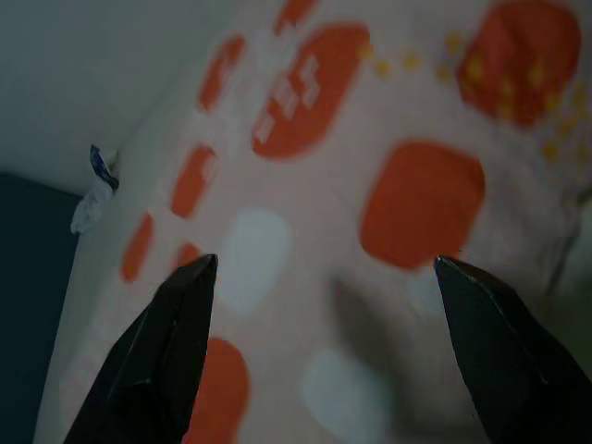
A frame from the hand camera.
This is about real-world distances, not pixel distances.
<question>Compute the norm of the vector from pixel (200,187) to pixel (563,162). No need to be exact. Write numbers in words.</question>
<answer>nine inches</answer>
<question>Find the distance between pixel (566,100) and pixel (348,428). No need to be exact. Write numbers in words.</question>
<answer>eight inches</answer>
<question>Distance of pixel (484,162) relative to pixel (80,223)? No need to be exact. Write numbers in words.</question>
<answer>forty-nine inches</answer>
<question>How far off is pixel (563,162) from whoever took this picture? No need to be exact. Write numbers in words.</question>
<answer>eight inches</answer>
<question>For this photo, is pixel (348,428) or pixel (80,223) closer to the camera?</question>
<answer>pixel (348,428)</answer>
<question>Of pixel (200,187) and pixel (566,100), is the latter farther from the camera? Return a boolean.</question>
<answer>false</answer>
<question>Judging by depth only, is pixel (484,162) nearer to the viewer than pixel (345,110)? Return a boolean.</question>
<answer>true</answer>
